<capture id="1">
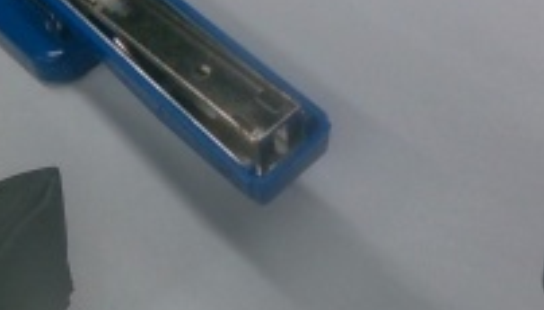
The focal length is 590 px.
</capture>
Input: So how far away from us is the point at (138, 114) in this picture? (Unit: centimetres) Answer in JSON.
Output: {"estimate_cm": 17.3}
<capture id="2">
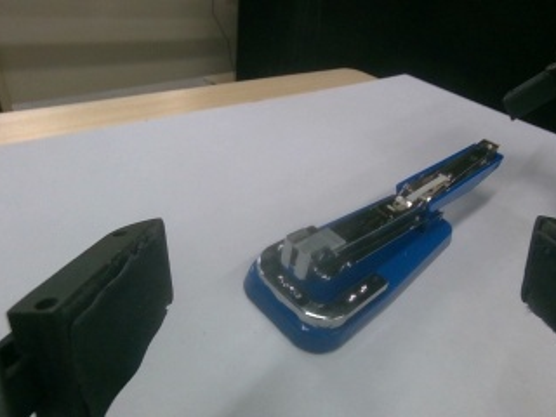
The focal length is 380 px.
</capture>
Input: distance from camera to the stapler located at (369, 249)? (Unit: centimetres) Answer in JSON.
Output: {"estimate_cm": 18.3}
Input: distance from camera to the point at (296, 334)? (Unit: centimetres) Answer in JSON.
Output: {"estimate_cm": 16.0}
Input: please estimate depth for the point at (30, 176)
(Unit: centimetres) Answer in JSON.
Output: {"estimate_cm": 23.4}
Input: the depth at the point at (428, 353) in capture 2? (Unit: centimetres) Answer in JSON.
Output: {"estimate_cm": 16.5}
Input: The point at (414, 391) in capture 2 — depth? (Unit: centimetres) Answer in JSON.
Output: {"estimate_cm": 15.0}
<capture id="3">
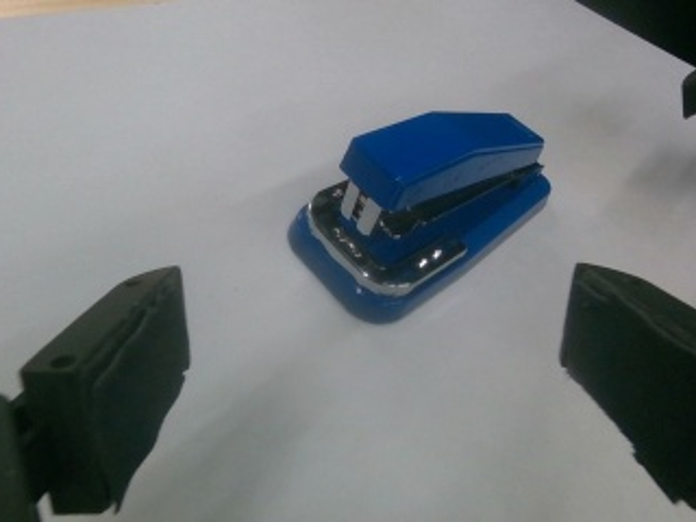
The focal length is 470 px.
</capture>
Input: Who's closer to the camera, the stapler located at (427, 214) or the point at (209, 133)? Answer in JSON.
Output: {"estimate": "stapler located at (427, 214)"}
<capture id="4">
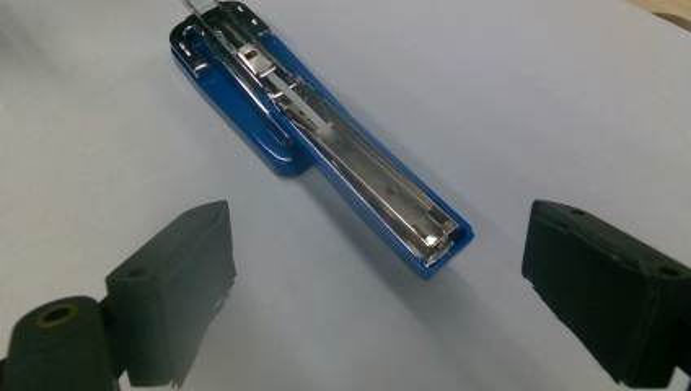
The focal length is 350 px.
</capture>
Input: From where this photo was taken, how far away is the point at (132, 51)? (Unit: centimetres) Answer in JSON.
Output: {"estimate_cm": 23.4}
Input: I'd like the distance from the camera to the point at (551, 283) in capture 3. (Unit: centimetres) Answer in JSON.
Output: {"estimate_cm": 20.7}
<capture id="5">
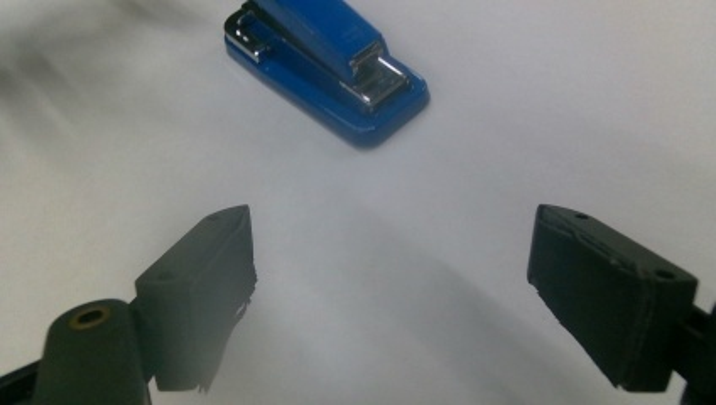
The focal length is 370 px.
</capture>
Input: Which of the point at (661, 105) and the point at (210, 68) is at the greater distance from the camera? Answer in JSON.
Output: {"estimate": "point at (210, 68)"}
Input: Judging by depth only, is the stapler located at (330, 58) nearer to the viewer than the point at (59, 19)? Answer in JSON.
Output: {"estimate": true}
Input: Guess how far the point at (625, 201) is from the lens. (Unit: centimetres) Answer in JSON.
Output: {"estimate_cm": 14.5}
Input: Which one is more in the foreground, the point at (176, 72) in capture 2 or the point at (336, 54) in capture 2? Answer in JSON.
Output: {"estimate": "point at (336, 54) in capture 2"}
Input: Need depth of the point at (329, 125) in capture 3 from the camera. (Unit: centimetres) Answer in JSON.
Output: {"estimate_cm": 24.0}
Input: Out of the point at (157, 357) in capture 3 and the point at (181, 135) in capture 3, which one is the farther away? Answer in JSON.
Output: {"estimate": "point at (181, 135) in capture 3"}
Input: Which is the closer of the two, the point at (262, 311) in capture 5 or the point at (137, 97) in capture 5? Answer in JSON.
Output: {"estimate": "point at (262, 311) in capture 5"}
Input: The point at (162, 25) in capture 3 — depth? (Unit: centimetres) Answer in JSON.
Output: {"estimate_cm": 26.1}
